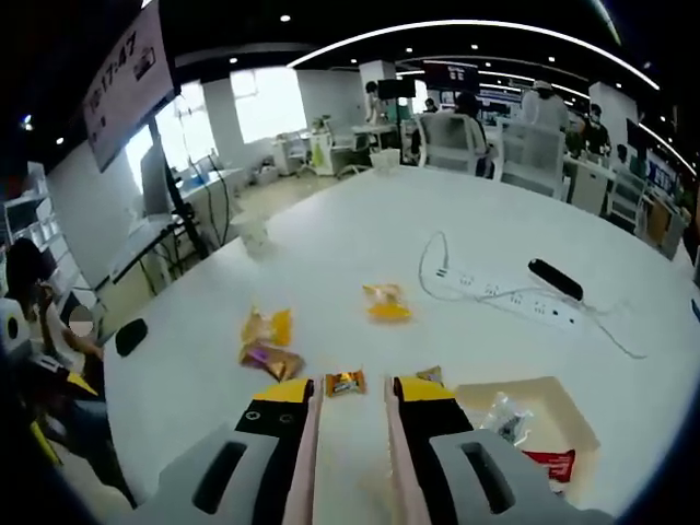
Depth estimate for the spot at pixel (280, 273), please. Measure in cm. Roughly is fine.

The spot at pixel (280, 273) sits about 41 cm away.

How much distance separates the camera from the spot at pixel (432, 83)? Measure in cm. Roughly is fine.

177 cm, roughly.

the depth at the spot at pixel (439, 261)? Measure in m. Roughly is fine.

It's roughly 0.37 m from the lens.

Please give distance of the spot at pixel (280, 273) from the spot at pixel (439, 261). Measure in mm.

Around 281 mm, point to point.

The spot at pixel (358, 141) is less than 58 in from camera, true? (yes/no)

no

